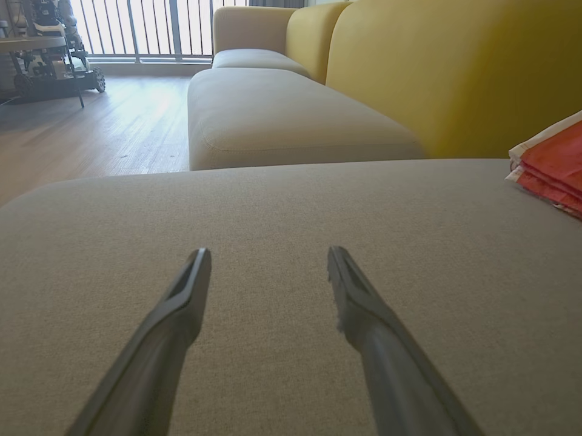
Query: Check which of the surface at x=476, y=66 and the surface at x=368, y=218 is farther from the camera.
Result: surface at x=476, y=66
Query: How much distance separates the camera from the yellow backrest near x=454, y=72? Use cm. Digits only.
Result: 69.7
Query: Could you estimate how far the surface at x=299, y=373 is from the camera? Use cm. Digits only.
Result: 19.0
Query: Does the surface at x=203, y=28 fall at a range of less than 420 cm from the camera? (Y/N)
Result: Y
